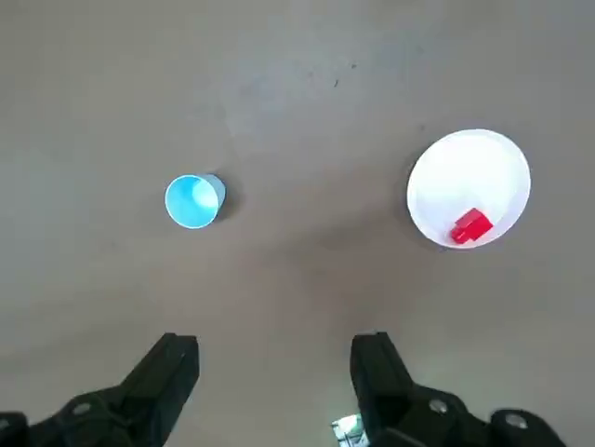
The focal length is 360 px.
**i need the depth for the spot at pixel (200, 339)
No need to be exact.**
I'd estimate 66 centimeters.

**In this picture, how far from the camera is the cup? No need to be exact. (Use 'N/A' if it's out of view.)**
About 56 centimeters.

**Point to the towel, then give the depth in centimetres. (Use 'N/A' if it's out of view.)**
N/A

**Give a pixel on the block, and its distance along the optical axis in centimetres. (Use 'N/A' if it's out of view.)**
(471, 227), 55 centimeters

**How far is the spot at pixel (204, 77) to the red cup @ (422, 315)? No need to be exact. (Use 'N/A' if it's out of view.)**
N/A

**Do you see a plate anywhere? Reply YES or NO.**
YES

